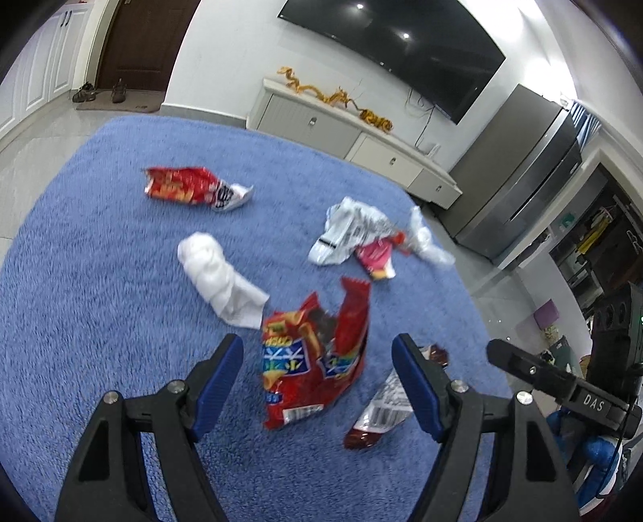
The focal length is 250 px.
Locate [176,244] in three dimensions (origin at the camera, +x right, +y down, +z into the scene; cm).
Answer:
(-11.3, -2.1, 17.2)

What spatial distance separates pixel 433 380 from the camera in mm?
79

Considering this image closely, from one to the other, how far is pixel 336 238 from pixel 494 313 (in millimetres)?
1983

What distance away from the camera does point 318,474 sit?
0.11 meters

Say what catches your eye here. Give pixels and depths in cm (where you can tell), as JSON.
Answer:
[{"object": "blue shaggy rug", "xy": [100, 249]}, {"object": "torn red snack bag", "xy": [313, 361], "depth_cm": 12.7}, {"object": "crumpled white tissue", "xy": [221, 273], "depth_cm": 14.6}, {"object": "wall-mounted television", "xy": [401, 44]}, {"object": "dark brown wrapper", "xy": [377, 418], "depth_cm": 14.2}, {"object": "small pink packet", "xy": [377, 257], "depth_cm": 24.7}]

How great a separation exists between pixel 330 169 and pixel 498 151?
2121mm

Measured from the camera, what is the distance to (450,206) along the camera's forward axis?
2.02 meters

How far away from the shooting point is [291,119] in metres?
1.18

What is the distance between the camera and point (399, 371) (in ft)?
0.34

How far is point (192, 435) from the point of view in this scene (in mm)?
57

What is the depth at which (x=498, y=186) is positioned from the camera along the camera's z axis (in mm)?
1568

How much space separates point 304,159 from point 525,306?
134.89 inches

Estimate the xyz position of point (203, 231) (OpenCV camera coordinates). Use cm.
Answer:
(-9.8, -3.3, 19.2)

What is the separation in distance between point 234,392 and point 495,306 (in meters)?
2.21

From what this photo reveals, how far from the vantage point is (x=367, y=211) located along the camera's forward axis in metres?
0.25

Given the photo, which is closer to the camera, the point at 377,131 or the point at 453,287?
the point at 453,287

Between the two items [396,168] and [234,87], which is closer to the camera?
[234,87]

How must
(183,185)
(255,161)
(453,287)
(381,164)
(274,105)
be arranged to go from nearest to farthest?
(183,185) < (255,161) < (453,287) < (274,105) < (381,164)
